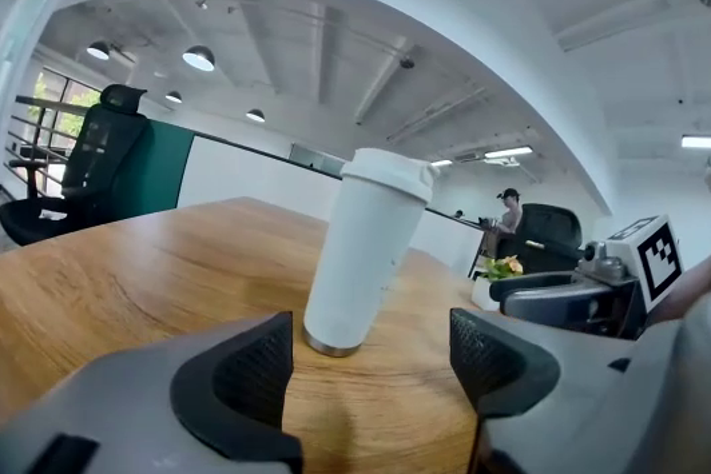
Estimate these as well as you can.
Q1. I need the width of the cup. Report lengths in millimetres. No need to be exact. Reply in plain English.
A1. The estimated width of the cup is 75 mm.

